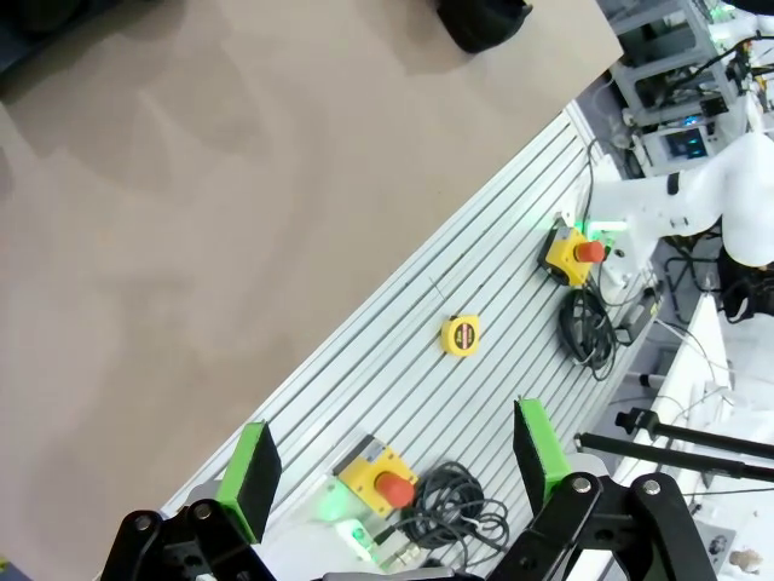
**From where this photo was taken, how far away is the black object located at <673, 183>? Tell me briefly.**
I'd estimate 63 centimeters.

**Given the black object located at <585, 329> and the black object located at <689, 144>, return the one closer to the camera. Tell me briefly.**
I'd say the black object located at <585, 329>.

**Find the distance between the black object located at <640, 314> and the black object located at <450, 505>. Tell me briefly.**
Around 59 centimeters.

